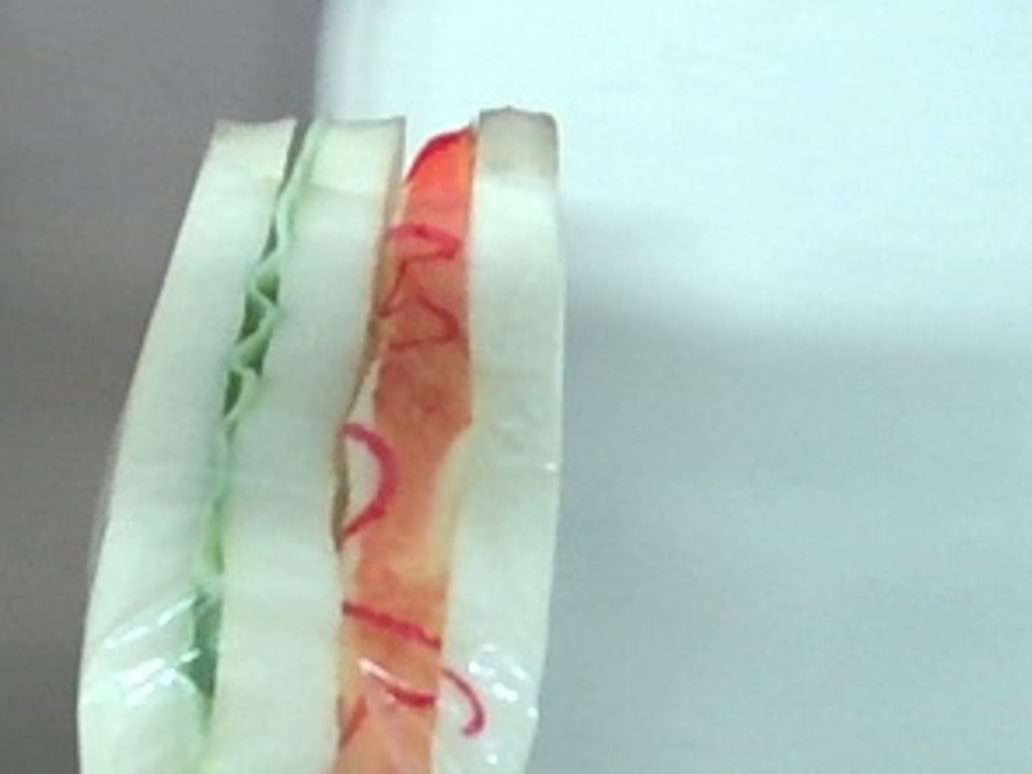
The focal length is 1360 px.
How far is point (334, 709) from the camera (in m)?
0.147
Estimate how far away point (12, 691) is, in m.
0.318
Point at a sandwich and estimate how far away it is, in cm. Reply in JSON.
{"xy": [320, 663], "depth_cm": 14.9}
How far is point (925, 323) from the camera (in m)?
0.282
